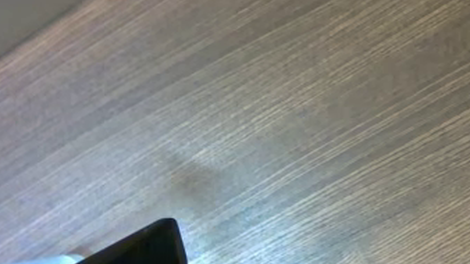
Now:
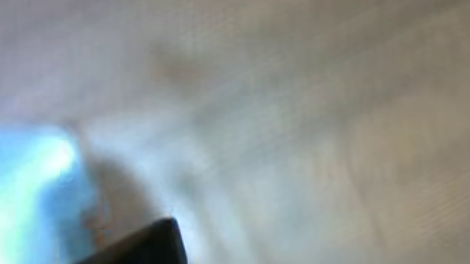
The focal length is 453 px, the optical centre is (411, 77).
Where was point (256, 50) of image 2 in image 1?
[271, 159]
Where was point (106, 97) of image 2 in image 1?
[121, 216]
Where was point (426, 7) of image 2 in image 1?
[447, 103]
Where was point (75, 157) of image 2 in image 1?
out of view
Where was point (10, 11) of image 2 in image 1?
[28, 131]
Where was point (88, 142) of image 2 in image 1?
out of view
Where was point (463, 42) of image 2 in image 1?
out of view
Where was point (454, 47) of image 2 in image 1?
out of view
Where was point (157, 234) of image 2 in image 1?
on the gripper
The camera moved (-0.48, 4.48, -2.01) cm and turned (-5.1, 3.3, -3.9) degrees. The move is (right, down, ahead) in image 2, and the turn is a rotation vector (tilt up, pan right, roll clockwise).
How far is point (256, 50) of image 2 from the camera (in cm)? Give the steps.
In image 1: (271, 159)
Lens distortion: small
Without the rotation = (271, 159) rotated by (5.1, -3.3, 3.9) degrees = (240, 109)
Shift in y = 109 - 50 = 59 px
Pixels from centre = 109 - 77 = 32 px
Depth = (focal length * move down - pixels from centre * move ahead) / shift = (453 * 4.48 - 32 * (-2.01)) / 59 = (2029.44 - (-64.32)) / 59 = 2093.76 / 59 = 35.5 cm
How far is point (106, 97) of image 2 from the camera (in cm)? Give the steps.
In image 1: (121, 216)
Lens distortion: small
Without the rotation = (121, 216) rotated by (5.1, -3.3, 3.9) degrees = (82, 156)
Shift in y = 156 - 97 = 59 px
Pixels from centre = 156 - 77 = 79 px
Depth = (focal length * move down - pixels from centre * move ahead) / shift = (453 * 4.48 - 79 * (-2.01)) / 59 = (2029.44 - (-158.79)) / 59 = 2188.23 / 59 = 37.1 cm
